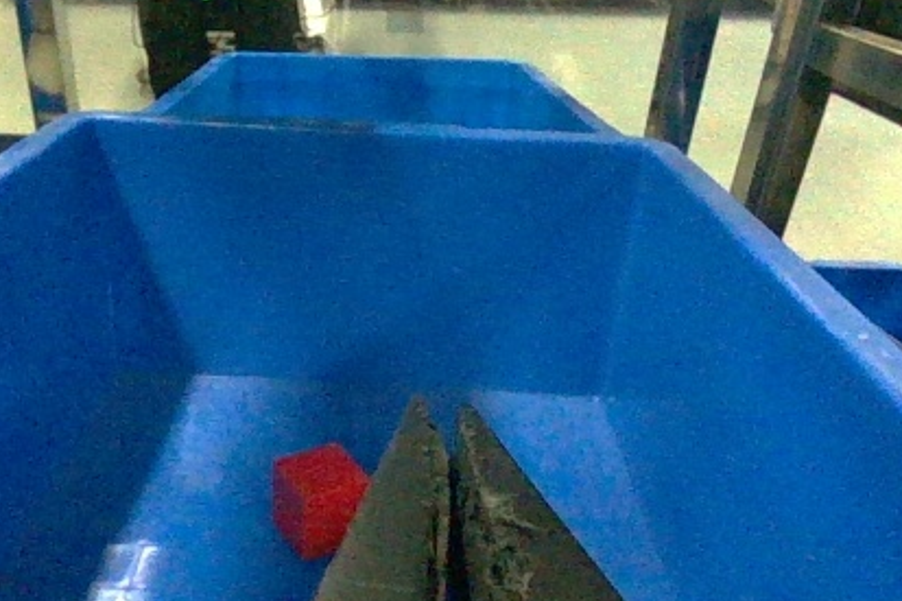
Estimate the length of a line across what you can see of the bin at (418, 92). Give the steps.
Physical size ~ 33.2 cm
Edges: (180, 86), (569, 97)
Size in pixels = sqrt((569 - 180)**2 + (97 - 86)**2) = 389 px
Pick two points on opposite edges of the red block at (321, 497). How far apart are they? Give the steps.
Physical size ~ 5.1 cm
Edges: (321, 446), (321, 556)
Size in pixels = 556 - 446 = 110 px
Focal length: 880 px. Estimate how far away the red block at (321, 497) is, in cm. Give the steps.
Distance = focal length * physical size / size in pixels = 880 * 5.1 / 110 = 40.8 cm
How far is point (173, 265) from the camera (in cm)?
54.1
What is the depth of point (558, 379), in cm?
55.5
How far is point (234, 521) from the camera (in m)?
0.44
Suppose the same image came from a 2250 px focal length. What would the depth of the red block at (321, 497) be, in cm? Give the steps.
Distance = focal length * physical size / size in pixels = 2250 * 5.1 / 110 = 104.3 cm
